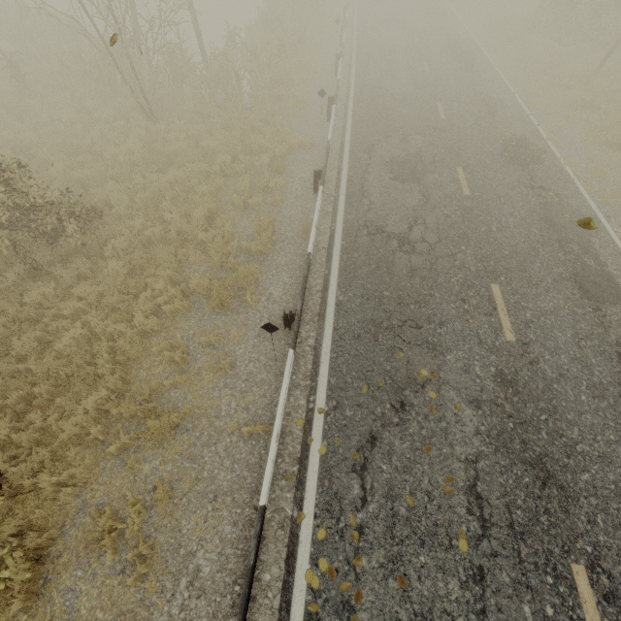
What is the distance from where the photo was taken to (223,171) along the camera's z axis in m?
10.3

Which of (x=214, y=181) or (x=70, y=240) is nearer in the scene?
(x=70, y=240)

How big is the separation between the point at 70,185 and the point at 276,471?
10537 mm

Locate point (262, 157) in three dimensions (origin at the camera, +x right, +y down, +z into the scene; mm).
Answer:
(-1561, -4968, 10094)

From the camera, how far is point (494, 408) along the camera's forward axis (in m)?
5.40

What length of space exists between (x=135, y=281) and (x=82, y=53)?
1358cm

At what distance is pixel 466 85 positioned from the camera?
14.1m

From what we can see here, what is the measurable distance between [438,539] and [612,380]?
14.6ft

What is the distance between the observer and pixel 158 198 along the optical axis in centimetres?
973

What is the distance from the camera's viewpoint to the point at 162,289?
7441 millimetres

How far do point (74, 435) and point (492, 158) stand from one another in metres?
13.4

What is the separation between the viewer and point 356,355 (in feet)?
20.0

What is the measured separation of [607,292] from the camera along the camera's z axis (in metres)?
7.00

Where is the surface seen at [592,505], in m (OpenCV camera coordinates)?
(4.13, 2.85, 4.55)

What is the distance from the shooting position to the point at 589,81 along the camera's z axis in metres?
14.7

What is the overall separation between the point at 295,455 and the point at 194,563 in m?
1.97

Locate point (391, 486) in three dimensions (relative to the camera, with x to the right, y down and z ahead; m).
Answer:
(1.24, 2.69, 4.74)

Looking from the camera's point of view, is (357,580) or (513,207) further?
(513,207)

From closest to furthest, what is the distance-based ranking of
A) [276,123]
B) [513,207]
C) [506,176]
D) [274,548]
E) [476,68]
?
[274,548] < [513,207] < [506,176] < [276,123] < [476,68]

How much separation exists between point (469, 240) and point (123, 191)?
33.3 feet

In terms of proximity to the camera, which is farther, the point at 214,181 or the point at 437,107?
the point at 437,107

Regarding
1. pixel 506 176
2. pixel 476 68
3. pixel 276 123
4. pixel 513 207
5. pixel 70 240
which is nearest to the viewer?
pixel 70 240

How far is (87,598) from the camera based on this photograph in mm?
4172
